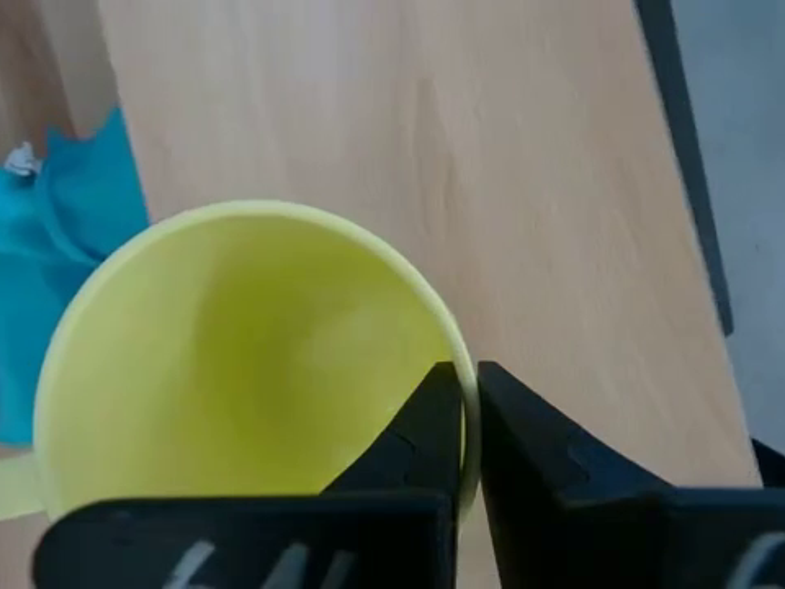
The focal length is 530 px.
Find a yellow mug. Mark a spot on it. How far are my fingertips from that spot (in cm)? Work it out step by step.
Where the fingertips would meet: pixel (472, 385), depth ≈ 10.9 cm
Yellow mug: pixel (255, 332), depth ≈ 13.6 cm
Forward = object depth - fingertip depth = 13.6 - 10.9 = 2.7 cm
Right of the fingertips ≈ -5.3 cm
Down from the fingertips ≈ -0.9 cm
Total distance = sqrt(forward^2 + right^2 + down^2) = sqrt(2.7^2 + (-5.3)^2 + (-0.9)^2) = 6.0 cm
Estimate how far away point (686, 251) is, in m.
0.191
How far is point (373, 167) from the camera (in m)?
0.198
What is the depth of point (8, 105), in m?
0.361
